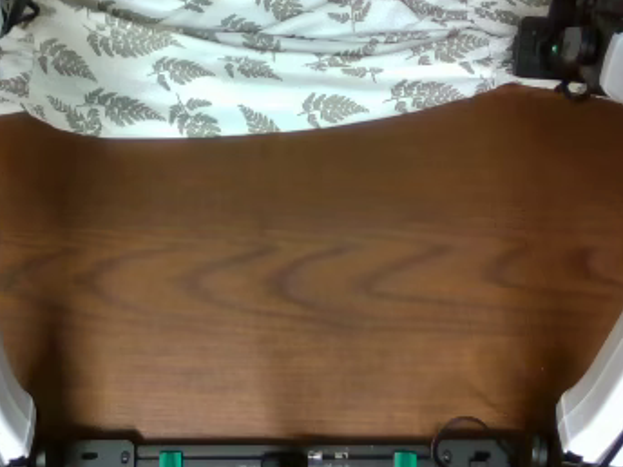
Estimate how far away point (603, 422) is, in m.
0.637
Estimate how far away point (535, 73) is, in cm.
89.6
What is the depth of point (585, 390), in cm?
66.3
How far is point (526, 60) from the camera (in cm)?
89.5
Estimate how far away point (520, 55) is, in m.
0.894
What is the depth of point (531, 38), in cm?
89.2
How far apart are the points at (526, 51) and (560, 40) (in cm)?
5.0
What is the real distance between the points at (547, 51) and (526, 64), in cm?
3.0
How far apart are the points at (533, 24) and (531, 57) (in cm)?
3.5
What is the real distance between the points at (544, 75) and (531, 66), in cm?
1.7
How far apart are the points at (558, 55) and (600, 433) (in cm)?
38.1
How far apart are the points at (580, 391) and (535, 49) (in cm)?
38.0
